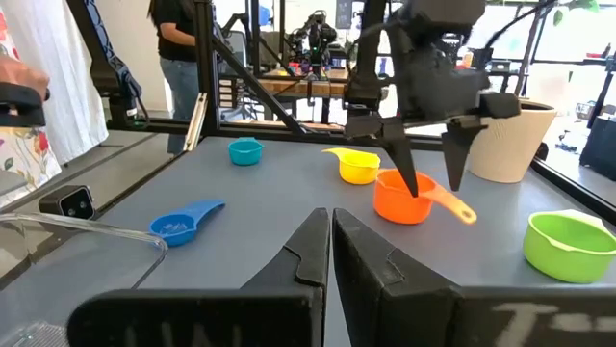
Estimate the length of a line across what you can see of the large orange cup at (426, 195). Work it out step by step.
Actual size ≈ 5.9 cm
Opposite edges: (423, 219), (429, 177)
Size in the image = √((429 - 423)² + (219 - 177)²) = 42 px
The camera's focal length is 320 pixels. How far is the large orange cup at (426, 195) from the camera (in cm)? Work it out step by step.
Depth = focal length · actual size / size in the image = 320 · 5.9 / 42 = 45.0 cm
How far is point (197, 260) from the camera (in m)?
0.352
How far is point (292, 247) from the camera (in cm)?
7.8
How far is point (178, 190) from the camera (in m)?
0.516
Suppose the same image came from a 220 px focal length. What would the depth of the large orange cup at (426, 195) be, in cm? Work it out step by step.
Depth = focal length · actual size / size in the image = 220 · 5.9 / 42 = 30.9 cm
